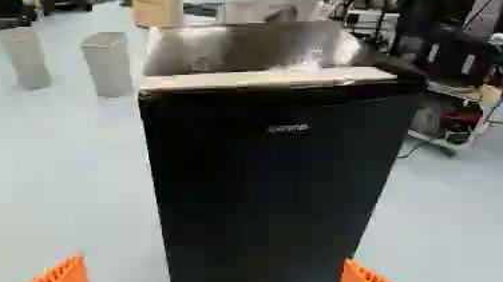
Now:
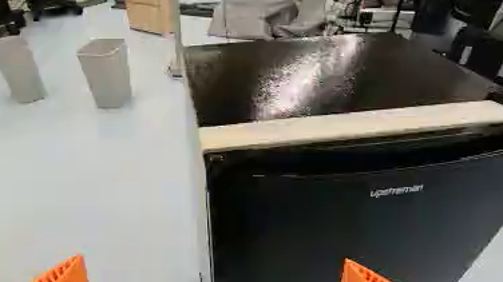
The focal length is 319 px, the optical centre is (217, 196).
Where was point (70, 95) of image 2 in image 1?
[73, 84]
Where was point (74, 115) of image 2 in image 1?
[76, 101]
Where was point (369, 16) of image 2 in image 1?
[356, 17]
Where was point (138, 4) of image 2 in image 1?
[143, 2]
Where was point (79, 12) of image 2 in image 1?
[88, 9]
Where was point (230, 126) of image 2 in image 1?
[166, 78]
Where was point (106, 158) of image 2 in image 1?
[102, 139]
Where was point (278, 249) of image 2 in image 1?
[205, 177]
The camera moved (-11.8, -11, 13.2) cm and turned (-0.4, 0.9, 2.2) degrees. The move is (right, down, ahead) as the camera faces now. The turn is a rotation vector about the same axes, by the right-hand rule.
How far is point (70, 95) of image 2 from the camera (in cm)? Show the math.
Match in image 1: (73, 84)
Lens distortion: small
Corrected for the turn = (73, 84) rotated by (0.4, -0.9, -2.2) degrees = (62, 86)
Shift in y = 86 - 95 = -9 px, too small to triangulate
Depth by eye ≈ 234.1 cm
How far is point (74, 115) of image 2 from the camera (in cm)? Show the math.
Match in image 1: (76, 101)
Lens distortion: small
Corrected for the turn = (76, 101) rotated by (0.4, -0.9, -2.2) degrees = (66, 104)
Shift in y = 104 - 115 = -11 px
Pixels from centre = 104 - 196 = -92 px
Depth = (focal length · move down - pixels from centre · move ahead) / shift = (319 · (-11) - (-92) · 13.2) / (-11) = (-3509 - (-1214.4)) / (-11) = -2294.6 / (-11) = 208.6 cm
